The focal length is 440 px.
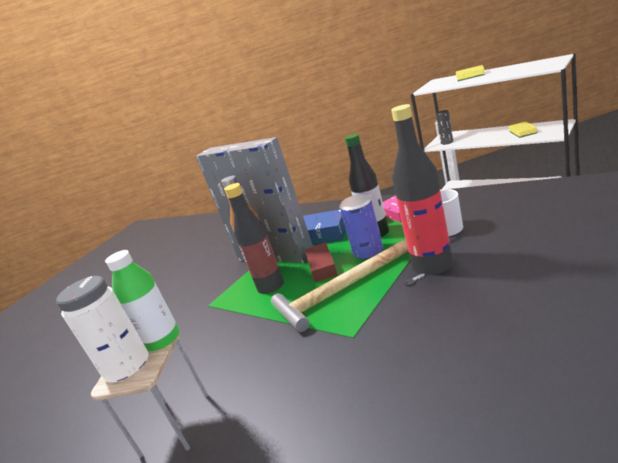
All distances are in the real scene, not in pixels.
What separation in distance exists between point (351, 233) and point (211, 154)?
13.61 inches

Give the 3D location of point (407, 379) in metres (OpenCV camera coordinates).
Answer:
(0.135, 0.203, 0.604)

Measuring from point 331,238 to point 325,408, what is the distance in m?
0.483

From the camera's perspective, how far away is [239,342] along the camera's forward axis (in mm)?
792

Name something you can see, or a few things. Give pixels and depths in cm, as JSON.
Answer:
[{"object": "block", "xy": [320, 262], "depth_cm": 90.1}, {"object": "bottle", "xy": [365, 180], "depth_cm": 92.6}, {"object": "box", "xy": [259, 193], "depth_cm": 93.6}]

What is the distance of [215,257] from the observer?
1151 mm

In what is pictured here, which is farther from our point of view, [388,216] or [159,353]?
[388,216]

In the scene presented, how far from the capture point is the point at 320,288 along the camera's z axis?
82.1cm

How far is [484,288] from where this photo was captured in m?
0.728

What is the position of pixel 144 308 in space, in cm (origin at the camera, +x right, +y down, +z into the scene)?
(-21.7, 10.2, 58.3)

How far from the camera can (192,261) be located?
3.831ft

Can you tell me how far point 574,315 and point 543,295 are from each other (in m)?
0.059

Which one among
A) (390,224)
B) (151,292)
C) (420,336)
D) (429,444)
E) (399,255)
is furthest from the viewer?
(390,224)

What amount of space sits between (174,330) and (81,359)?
1.324 feet

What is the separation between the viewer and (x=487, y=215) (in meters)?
0.936

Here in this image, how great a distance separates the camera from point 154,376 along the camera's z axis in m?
0.558

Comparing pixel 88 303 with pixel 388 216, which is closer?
pixel 88 303

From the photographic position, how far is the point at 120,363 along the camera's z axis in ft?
1.815
